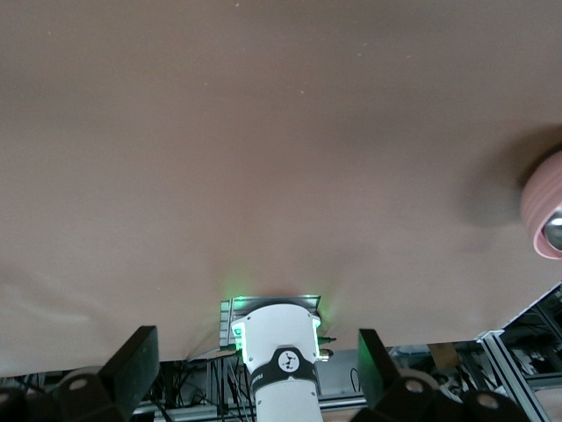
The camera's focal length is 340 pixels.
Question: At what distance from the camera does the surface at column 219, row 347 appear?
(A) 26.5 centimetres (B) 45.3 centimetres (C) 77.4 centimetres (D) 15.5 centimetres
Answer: C

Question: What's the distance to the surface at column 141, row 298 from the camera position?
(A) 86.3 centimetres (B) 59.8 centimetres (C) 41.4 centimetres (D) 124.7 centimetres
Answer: B

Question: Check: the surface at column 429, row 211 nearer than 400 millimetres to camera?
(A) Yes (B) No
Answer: B

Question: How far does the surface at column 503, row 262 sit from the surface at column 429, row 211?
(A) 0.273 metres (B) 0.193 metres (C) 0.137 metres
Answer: A

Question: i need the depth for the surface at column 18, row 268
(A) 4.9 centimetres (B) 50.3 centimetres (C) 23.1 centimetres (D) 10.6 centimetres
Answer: B

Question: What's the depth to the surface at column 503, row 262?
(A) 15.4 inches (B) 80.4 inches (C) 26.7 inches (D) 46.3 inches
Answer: C

